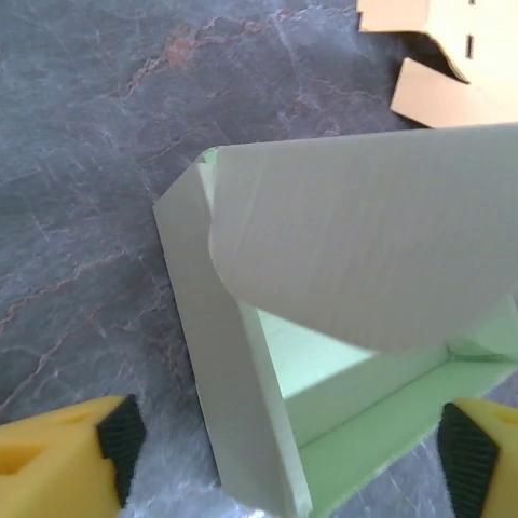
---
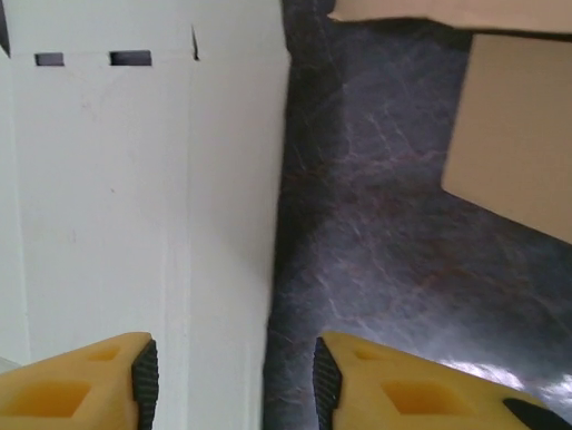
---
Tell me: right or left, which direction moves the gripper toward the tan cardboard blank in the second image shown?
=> Right.
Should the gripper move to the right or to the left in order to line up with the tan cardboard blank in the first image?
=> Right.
